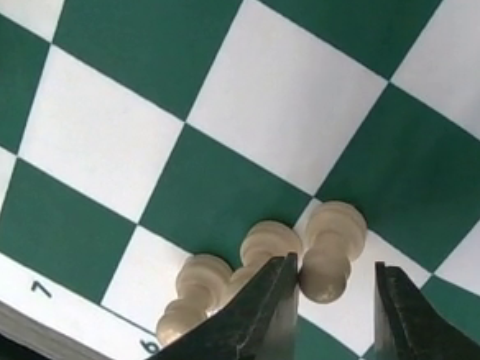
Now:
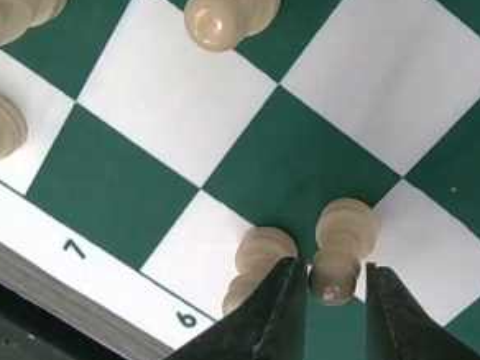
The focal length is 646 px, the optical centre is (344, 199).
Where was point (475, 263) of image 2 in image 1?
hidden
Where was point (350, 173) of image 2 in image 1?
[266, 197]
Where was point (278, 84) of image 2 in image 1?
[185, 123]
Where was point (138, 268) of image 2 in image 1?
[99, 302]
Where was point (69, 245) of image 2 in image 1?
[36, 286]
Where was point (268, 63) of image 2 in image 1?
[172, 104]
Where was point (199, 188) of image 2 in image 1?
[137, 223]
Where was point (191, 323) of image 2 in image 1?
[154, 349]
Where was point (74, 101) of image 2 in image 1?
[16, 156]
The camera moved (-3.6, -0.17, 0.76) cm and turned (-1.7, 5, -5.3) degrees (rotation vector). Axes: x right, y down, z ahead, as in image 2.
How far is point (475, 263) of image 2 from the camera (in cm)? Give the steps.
Match in image 1: hidden, so can't triangulate
Depth ≈ 16.5 cm
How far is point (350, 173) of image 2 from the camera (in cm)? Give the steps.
Match in image 1: (266, 197)
Lens distortion: small
With the camera's turn undone = (266, 197) rotated by (1.7, -5, 5.3) degrees = (209, 168)
Shift in x = 209 − 350 = -141 px
Pixels from centre = 209 − 344 = -135 px
Depth = (focal length × move right − pixels from centre × move ahead) / shift = (646 × (-3.6) − (-135) × 0.76) / (-141) = (-2325.6 − (-102.6)) / (-141) = -2223 / (-141) = 15.8 cm
